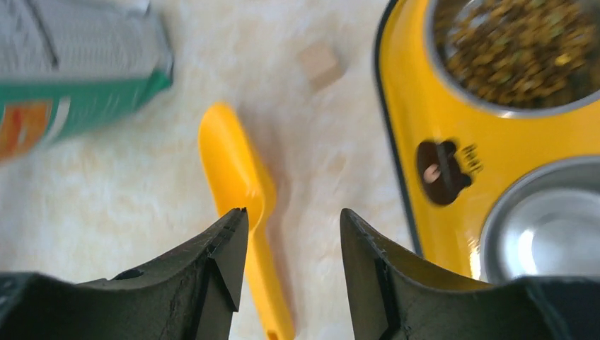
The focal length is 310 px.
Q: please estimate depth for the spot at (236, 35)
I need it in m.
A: 0.334 m
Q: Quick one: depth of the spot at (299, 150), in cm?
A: 30.4 cm
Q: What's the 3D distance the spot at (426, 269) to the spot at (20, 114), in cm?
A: 27.8 cm
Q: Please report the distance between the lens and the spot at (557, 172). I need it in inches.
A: 8.1 in
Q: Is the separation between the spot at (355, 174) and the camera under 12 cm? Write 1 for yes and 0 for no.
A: 0
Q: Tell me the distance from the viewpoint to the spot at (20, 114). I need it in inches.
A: 8.5 in
